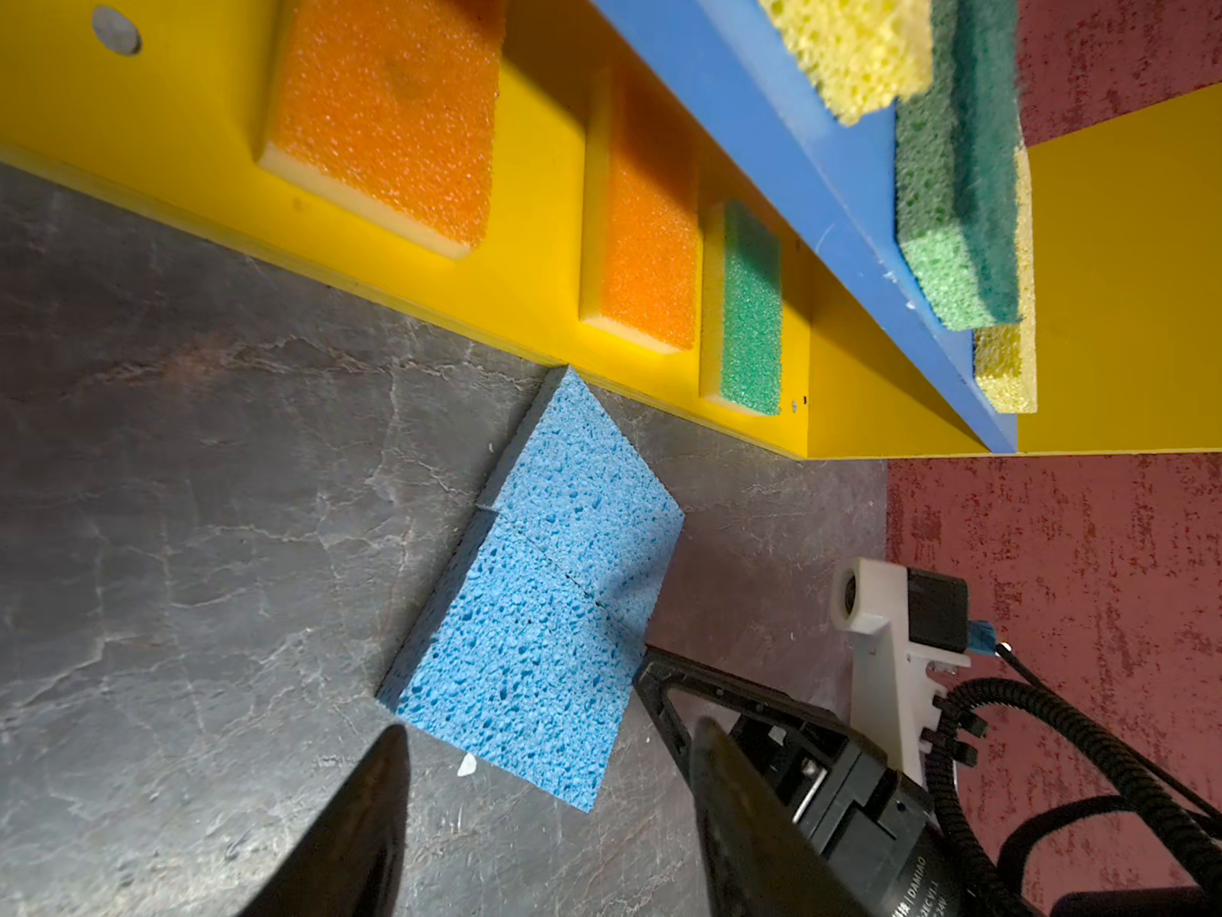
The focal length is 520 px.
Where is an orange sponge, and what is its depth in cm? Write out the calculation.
Position in the image: (381, 119)
Endpoints: (268, 111), (492, 130)
Size in the image = √((492 − 268)² + (130 − 111)²) = 225 px
Physical size ≈ 7.3 cm
Distance = focal length × physical size ÷ size in the image = 520 × 7.3 ÷ 225 = 16.9 cm
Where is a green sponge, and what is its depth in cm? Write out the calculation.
Position in the image: (742, 250)
Endpoints: (739, 411), (743, 206)
Size in the image = √((743 − 739)² + (411 − 206)²) = 205 px
Physical size ≈ 11.9 cm
Distance = focal length × physical size ÷ size in the image = 520 × 11.9 ÷ 205 = 30.2 cm
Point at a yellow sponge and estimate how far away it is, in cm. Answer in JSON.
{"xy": [859, 46], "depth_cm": 9.0}
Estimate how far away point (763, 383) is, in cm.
33.3
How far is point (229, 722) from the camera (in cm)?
15.3
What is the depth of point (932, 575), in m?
0.227
